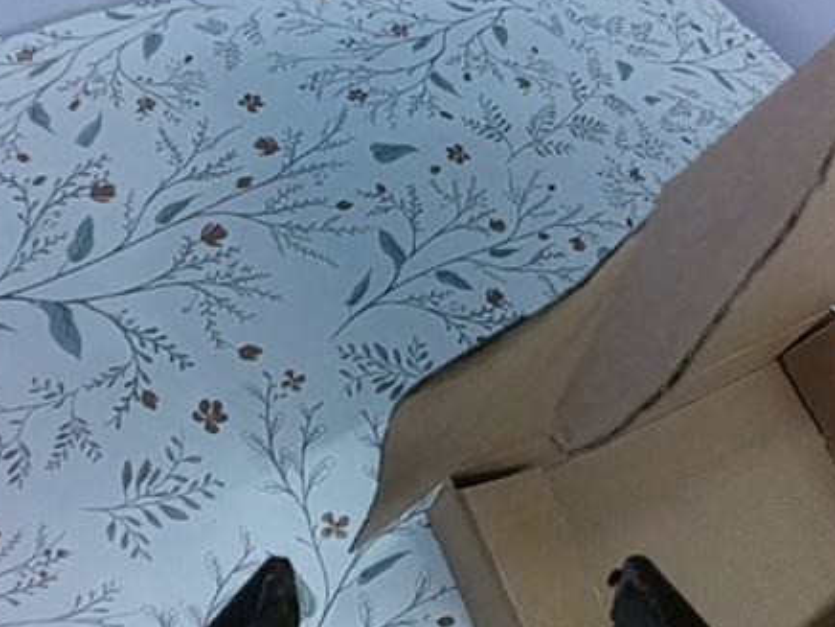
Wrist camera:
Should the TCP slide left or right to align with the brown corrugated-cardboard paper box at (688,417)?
right

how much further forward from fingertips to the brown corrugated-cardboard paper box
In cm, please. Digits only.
22.7

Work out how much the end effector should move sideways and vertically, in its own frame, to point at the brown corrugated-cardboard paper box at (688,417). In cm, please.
right 13.7; down 15.2

